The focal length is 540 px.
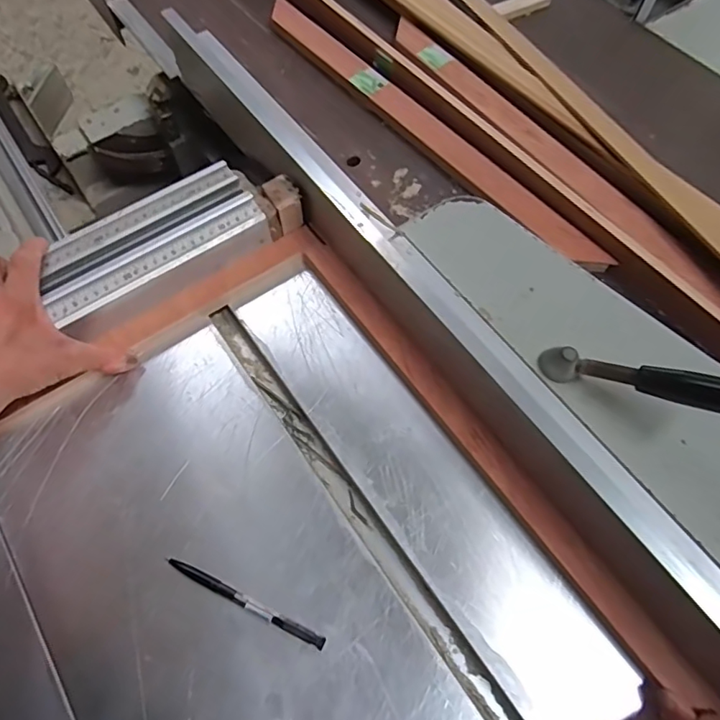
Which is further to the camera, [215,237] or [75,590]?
[215,237]

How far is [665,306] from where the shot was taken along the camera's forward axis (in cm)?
55.1

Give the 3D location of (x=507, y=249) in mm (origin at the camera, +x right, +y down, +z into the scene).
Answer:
(143, -107, 517)

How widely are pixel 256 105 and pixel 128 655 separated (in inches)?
20.67

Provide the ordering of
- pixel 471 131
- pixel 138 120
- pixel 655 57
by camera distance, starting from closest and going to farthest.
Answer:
pixel 471 131, pixel 655 57, pixel 138 120

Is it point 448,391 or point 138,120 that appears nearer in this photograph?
point 448,391

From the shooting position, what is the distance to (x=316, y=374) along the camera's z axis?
0.525 meters

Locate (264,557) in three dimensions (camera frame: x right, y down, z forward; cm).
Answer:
(-7.9, 16.3, 44.4)

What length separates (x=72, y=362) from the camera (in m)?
0.470

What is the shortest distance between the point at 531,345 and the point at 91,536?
0.414 metres

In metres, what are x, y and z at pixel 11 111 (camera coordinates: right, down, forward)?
(-0.657, -0.470, 1.006)

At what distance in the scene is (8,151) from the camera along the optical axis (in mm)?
824

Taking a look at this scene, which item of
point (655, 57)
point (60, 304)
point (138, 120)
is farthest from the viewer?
point (138, 120)

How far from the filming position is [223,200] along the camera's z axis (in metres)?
0.541

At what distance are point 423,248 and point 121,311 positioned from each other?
11.84 inches

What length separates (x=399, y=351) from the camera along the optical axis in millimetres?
515

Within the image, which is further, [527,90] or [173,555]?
[527,90]

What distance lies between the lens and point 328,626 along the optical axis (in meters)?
0.426

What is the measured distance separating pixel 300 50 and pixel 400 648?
2.413 feet

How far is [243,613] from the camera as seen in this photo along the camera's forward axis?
426 millimetres

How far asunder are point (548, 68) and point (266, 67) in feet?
1.237

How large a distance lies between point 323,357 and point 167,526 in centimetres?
20.7

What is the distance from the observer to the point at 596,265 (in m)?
0.568
